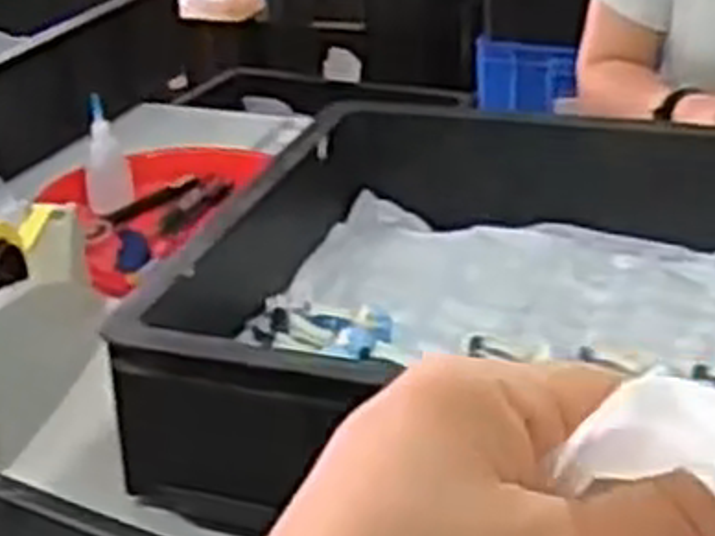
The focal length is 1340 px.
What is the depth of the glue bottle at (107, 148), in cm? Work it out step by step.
Edge pixels: (93, 93), (112, 214)
Physical size ≈ 10.6 cm
Size in the image = √((112 − 93)² + (214 − 93)²) = 122 px
Depth = focal length × physical size / size in the image = 1340 × 10.6 / 122 = 116.4 cm
